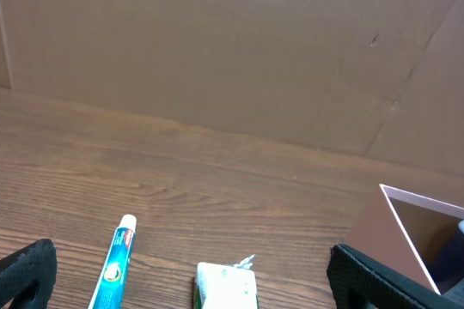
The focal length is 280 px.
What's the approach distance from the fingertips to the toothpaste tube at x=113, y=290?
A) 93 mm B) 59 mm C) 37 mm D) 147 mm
A
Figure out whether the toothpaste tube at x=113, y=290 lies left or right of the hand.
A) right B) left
B
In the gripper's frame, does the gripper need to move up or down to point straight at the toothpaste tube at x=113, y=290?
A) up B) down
B
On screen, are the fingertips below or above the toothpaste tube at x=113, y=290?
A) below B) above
B
